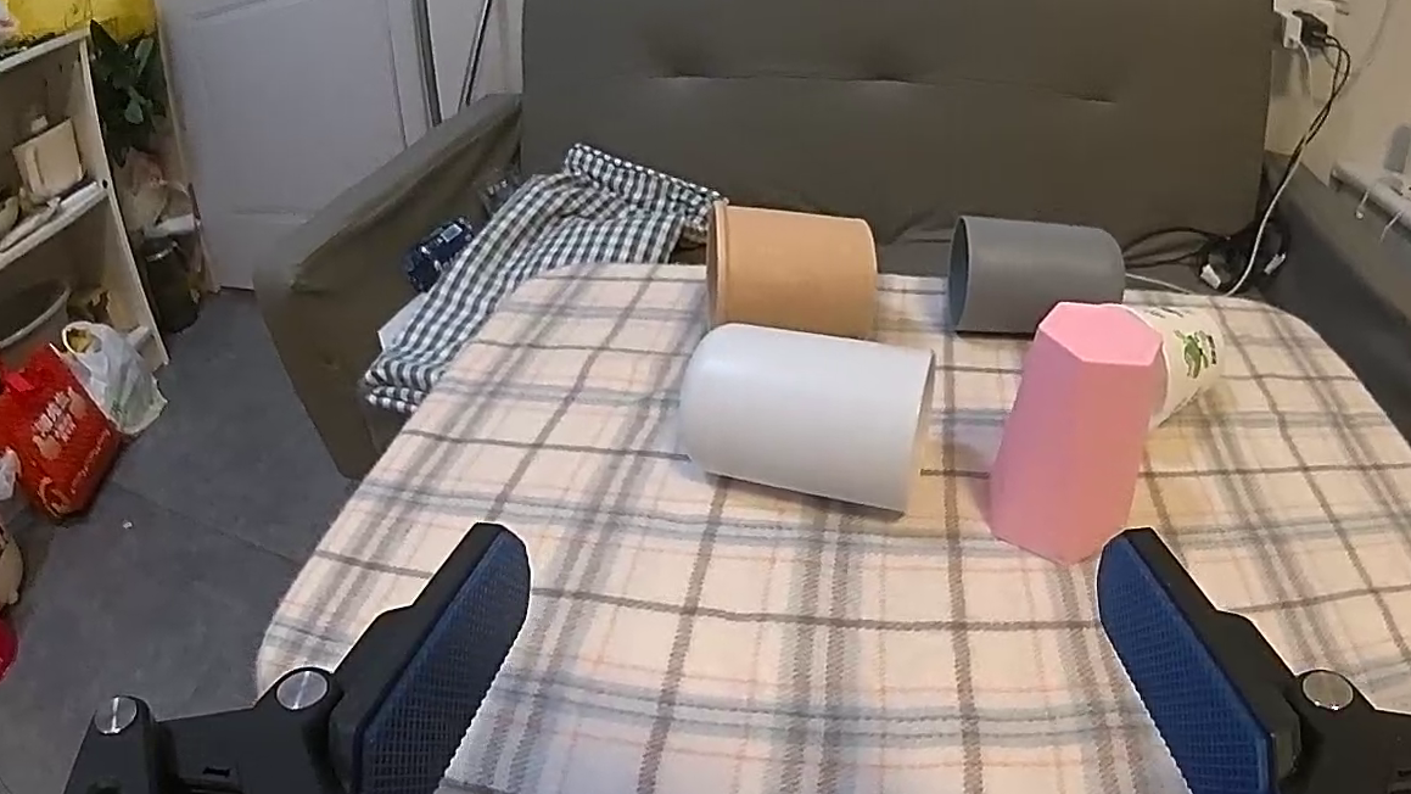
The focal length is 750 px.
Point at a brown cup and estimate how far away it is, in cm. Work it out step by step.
Location: (793, 272)
Opposite edges: (707, 261), (877, 279)
Span in pixels = √((877 - 707)² + (279 - 261)²) = 171 px
Real span ≈ 9.3 cm
Distance = focal length × real span / span in pixels = 750 × 9.3 / 171 = 40.8 cm
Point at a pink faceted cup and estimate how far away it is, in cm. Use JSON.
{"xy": [1071, 429], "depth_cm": 27.5}
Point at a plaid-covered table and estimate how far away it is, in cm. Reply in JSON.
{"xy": [839, 687], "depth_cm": 24.5}
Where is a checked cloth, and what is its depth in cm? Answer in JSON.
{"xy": [547, 247], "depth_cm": 89.7}
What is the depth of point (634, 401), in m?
0.394
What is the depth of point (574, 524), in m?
0.311
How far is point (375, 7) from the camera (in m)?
1.178
